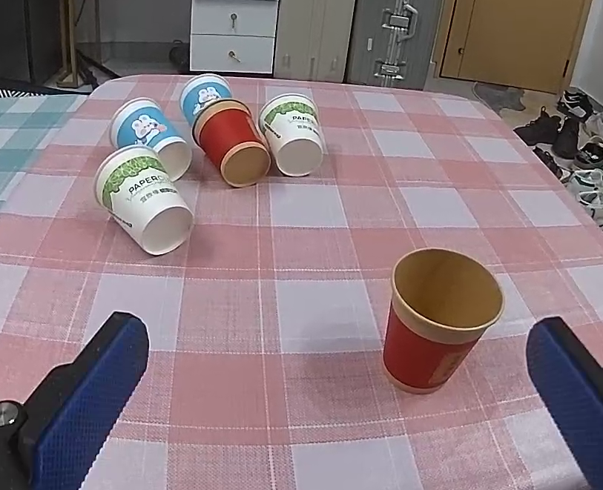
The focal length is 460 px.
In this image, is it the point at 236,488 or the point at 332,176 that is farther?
the point at 332,176

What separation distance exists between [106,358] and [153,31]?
2411mm

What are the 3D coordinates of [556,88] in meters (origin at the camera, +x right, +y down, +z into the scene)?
(1.691, -1.006, 2.559)

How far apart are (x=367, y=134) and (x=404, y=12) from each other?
133.3 centimetres

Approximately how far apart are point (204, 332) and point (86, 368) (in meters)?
0.255

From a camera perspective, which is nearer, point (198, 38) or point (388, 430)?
point (388, 430)

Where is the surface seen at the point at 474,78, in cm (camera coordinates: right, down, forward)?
(103.5, -98.5, 247.3)

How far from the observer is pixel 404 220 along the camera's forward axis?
47.7cm

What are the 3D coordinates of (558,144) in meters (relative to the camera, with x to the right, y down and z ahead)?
(1.152, -0.431, 1.786)

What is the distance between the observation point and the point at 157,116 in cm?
47.8

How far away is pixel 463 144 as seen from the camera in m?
0.643

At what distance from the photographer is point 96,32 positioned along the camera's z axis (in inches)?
79.15

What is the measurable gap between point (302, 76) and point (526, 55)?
61.01 inches

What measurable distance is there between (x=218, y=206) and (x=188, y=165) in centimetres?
6.8

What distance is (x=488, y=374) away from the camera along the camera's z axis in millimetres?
326

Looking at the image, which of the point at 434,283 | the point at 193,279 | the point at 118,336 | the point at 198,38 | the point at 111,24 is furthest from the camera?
the point at 111,24

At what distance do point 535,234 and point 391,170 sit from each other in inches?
7.69

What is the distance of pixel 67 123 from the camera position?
583 millimetres

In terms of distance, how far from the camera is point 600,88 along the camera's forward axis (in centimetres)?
231.3

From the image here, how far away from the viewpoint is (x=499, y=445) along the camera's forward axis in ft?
0.908

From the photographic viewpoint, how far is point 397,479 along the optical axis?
25.8 cm

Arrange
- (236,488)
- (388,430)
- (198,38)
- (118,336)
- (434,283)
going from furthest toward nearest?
(198,38)
(434,283)
(388,430)
(236,488)
(118,336)

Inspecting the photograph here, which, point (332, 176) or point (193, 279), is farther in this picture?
point (332, 176)
